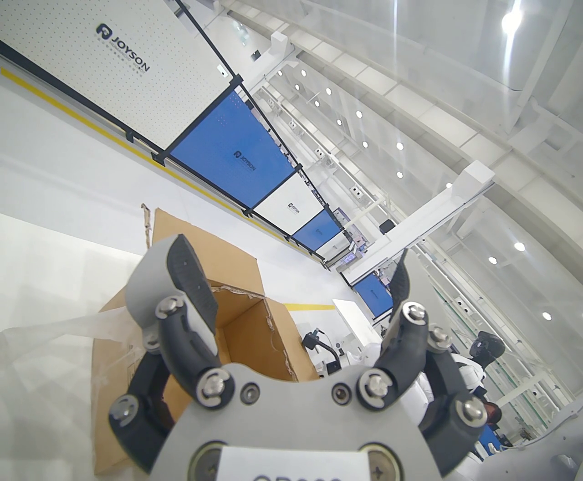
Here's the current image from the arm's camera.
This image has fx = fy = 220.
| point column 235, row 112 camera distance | 2.28 m |
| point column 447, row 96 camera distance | 5.28 m |
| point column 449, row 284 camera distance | 6.98 m |
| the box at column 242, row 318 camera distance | 0.58 m |
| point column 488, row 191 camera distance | 5.57 m |
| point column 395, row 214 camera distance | 7.42 m |
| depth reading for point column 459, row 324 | 6.58 m |
